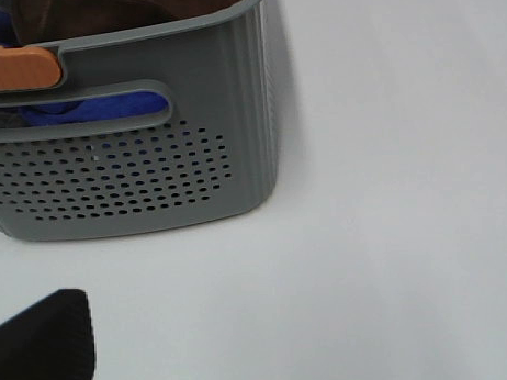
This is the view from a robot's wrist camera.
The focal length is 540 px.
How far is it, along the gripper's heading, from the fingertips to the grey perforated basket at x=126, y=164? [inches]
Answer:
Measured along the approach axis, the fingertips are short of the grey perforated basket at x=126, y=164 by 9.9 in.
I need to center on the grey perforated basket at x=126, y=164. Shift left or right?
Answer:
The lateral correction needed for the grey perforated basket at x=126, y=164 is to the left.
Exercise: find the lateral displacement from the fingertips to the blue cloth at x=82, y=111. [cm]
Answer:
In the left-right direction, the blue cloth at x=82, y=111 is displaced from the claw by 13.8 cm to the left.
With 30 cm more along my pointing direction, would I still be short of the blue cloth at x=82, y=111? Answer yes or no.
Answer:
No
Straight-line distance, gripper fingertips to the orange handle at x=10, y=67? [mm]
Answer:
Measured at the fingertips, my distance to the orange handle at x=10, y=67 is 251 mm.
